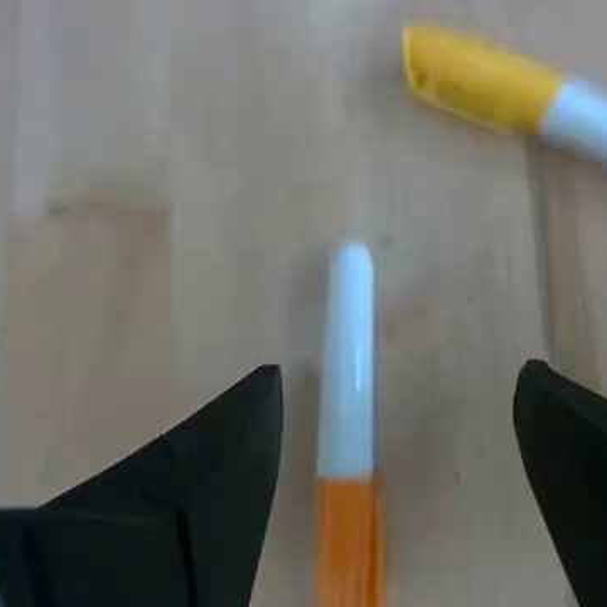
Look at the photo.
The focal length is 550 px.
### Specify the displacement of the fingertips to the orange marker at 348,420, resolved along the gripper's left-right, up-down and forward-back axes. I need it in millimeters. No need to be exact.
12 millimetres to the left, then 9 millimetres down, then 5 millimetres forward

